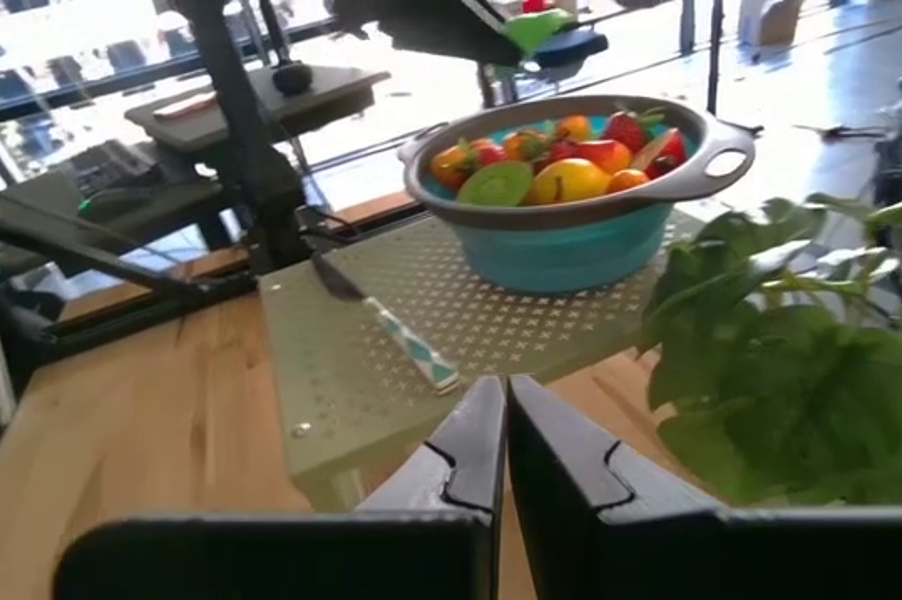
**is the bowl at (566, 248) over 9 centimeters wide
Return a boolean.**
true

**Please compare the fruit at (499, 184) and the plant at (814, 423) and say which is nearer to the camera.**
plant

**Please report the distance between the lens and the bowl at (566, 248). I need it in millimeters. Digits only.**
303

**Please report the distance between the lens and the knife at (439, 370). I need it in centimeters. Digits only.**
30.0

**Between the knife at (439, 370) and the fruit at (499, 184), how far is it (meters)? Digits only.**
0.113

